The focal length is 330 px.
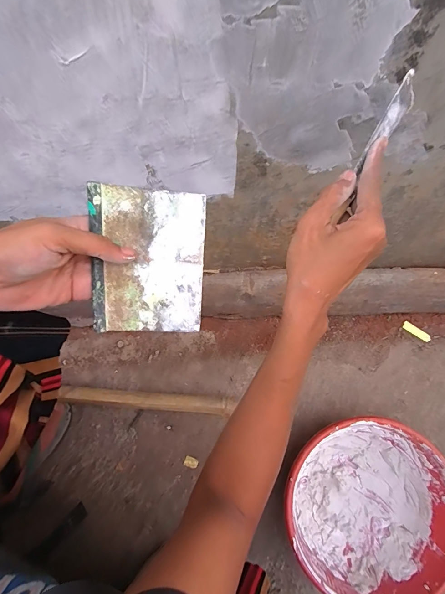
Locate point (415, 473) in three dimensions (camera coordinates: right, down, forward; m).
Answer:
(0.320, 0.294, 0.491)

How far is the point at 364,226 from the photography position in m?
0.25

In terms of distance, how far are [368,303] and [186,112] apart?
0.43m

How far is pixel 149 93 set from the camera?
30.9cm

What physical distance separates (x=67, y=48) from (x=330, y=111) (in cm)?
22.2

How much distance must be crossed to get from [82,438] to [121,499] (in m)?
0.13

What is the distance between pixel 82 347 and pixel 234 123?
489 millimetres

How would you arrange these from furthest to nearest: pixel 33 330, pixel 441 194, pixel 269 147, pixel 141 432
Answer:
pixel 141 432 → pixel 33 330 → pixel 441 194 → pixel 269 147

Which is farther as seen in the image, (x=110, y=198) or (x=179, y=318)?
(x=179, y=318)

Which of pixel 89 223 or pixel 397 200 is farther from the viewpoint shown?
pixel 397 200

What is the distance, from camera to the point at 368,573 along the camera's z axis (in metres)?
0.45

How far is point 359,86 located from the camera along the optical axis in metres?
0.29

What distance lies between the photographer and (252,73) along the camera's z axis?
0.29 metres

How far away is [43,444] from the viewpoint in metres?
0.57

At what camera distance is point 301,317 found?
269 millimetres

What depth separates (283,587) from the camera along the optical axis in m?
0.48

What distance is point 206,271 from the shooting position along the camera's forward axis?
1.992ft

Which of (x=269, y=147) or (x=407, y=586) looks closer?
(x=269, y=147)

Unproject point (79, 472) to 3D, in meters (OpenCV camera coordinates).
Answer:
(-0.246, 0.309, 0.565)

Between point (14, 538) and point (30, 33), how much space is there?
1.885 feet

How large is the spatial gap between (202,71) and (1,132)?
21.0cm

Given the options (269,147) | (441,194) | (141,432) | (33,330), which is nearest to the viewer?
(269,147)

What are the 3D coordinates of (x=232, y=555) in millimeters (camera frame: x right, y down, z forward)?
(9, 222, 260)
